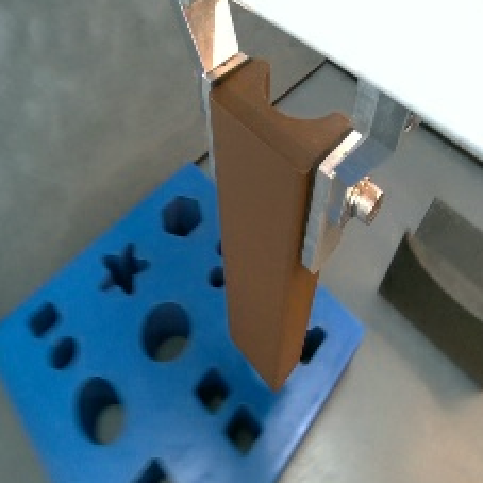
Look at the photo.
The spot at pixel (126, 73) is 0.084 m above the table.
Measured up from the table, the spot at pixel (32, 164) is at 0.068 m.
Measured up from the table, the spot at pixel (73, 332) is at 0.049 m.
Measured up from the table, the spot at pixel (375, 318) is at 0.000 m.
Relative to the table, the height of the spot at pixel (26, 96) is 0.102 m.
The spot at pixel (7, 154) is 0.081 m above the table.
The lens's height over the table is 0.296 m.
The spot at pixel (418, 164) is 0.000 m above the table.
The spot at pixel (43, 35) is 0.126 m above the table.
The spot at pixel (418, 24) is 0.265 m above the table.
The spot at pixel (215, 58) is 0.225 m above the table.
